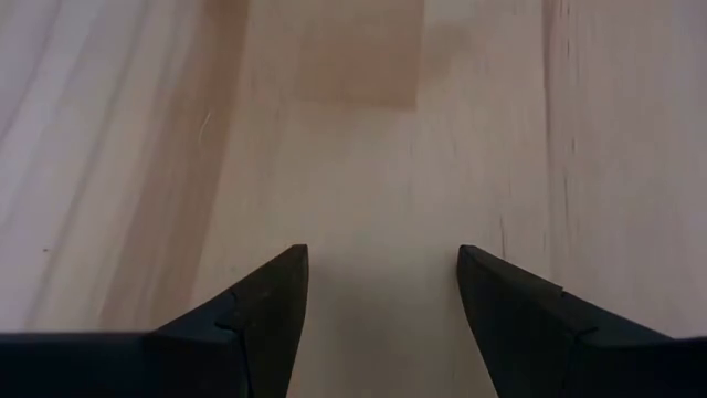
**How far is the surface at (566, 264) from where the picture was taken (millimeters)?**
106

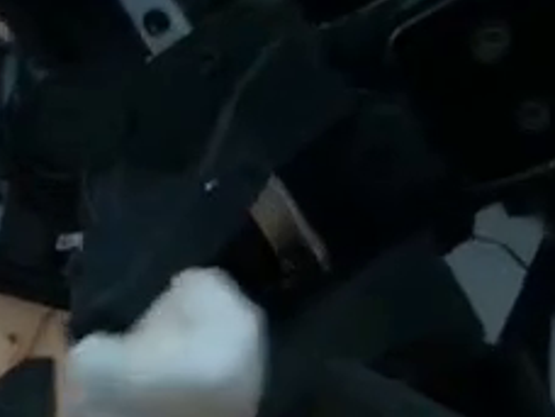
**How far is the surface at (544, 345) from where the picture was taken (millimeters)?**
572

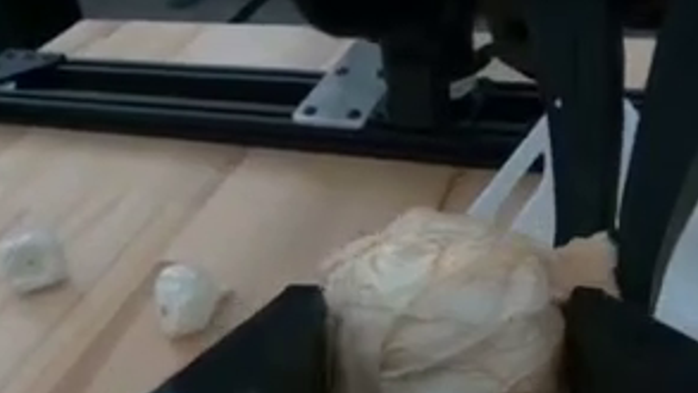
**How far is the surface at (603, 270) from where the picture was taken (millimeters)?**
119

